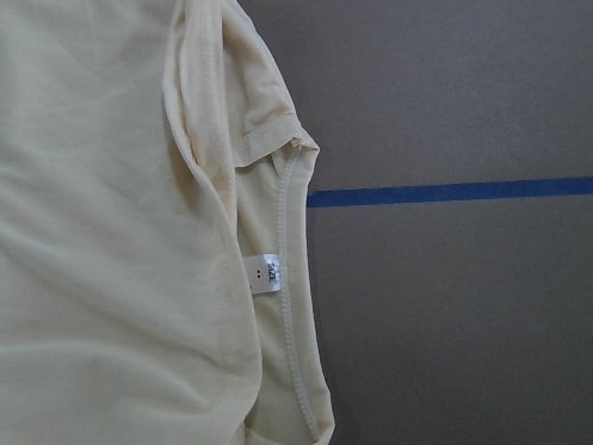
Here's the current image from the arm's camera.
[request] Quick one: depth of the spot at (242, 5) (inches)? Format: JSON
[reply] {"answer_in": 14.6}
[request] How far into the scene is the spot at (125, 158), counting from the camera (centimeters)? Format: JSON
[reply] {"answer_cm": 32.5}
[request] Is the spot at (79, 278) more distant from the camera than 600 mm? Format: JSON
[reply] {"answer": false}
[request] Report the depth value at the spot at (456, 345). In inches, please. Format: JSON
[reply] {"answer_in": 10.9}
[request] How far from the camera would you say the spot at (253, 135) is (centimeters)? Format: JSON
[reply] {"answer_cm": 32.5}
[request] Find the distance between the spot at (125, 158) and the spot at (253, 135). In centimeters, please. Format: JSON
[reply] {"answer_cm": 7.5}
